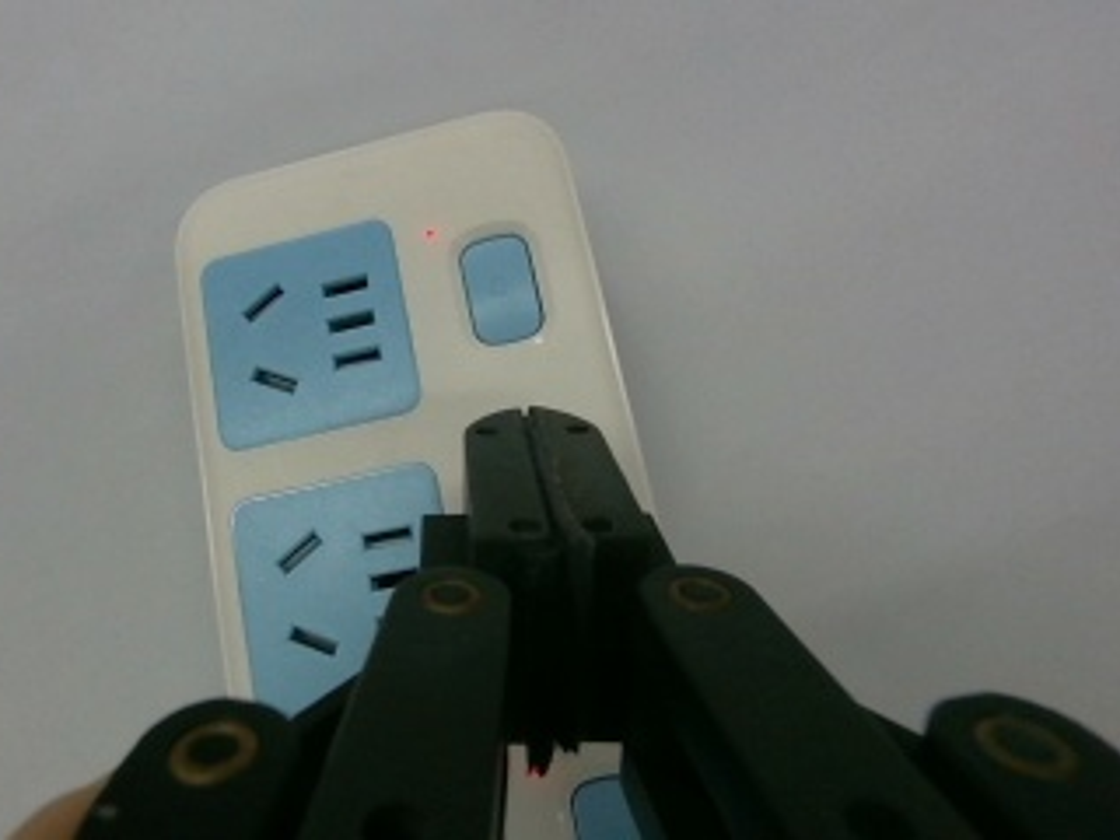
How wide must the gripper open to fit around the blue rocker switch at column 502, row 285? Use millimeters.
~12 millimeters.
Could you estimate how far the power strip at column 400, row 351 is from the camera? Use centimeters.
~12.4 centimeters.
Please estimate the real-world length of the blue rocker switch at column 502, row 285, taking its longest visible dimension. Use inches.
~0.7 inches.
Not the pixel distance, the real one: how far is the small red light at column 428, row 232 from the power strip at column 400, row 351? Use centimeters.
~2.1 centimeters.
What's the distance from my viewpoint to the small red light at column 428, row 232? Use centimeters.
~12.8 centimeters.
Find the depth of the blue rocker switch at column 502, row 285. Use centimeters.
~12.4 centimeters.
